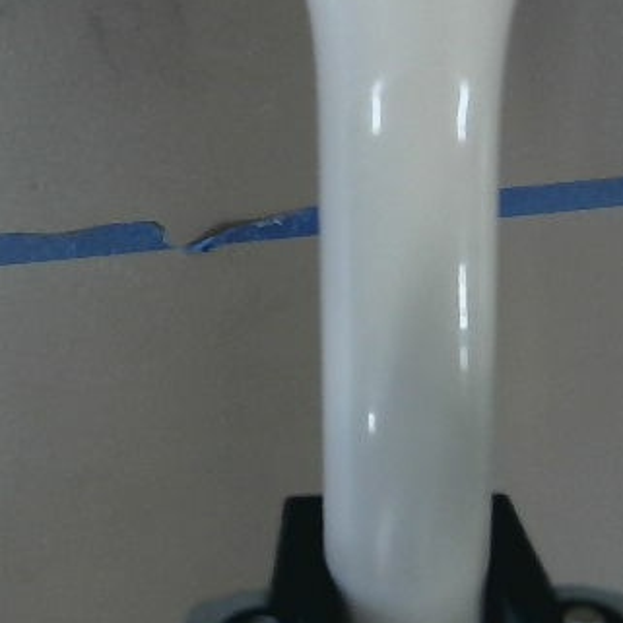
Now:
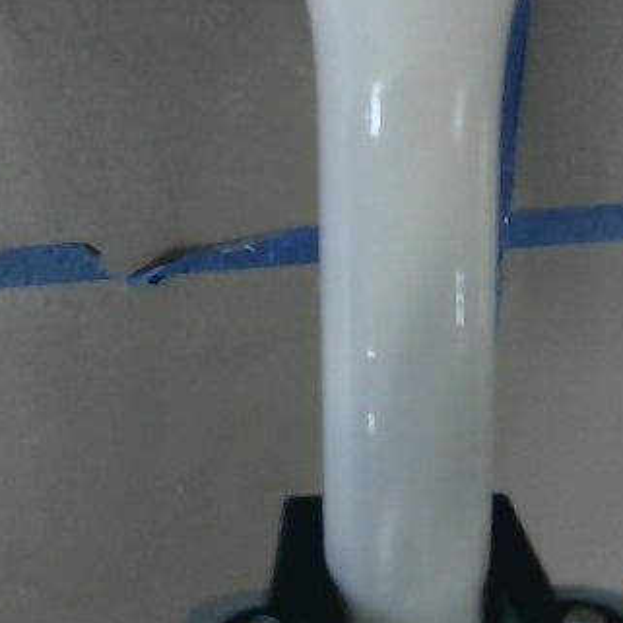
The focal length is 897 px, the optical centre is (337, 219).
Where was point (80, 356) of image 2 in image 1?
[147, 311]
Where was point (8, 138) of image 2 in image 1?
[98, 142]
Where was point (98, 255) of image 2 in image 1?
[162, 230]
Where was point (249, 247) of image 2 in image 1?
[278, 222]
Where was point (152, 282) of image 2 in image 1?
[204, 250]
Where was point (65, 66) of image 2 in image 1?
[142, 88]
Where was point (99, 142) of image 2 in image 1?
[166, 144]
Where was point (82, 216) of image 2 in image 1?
[151, 200]
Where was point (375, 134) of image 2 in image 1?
[375, 132]
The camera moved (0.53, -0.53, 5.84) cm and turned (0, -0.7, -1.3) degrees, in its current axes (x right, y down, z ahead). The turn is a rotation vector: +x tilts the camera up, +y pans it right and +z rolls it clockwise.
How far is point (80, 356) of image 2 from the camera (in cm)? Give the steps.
In image 1: (147, 311)
Lens distortion: small
Corrected for the turn = (147, 311) rotated by (0, 0.7, 1.3) degrees = (156, 307)
Shift in x = 156 - 80 = 76 px
Pixels from centre = 156 - 337 = -181 px
Depth = (focal length * move right - pixels from centre * move ahead) / shift = (897 * 0.53 - (-181) * 5.84) / 76 = (475.41 - (-1057.04)) / 76 = 1532.45 / 76 = 20.2 cm
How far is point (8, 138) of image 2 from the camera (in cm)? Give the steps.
In image 1: (98, 142)
Lens distortion: small
Corrected for the turn = (98, 142) rotated by (0, 0.7, 1.3) degrees = (111, 137)
Shift in x = 111 - 8 = 103 px
Pixels from centre = 111 - 337 = -226 px
Depth = (focal length * move right - pixels from centre * move ahead) / shift = (897 * 0.53 - (-226) * 5.84) / 103 = (475.41 - (-1319.84)) / 103 = 1795.25 / 103 = 17.4 cm
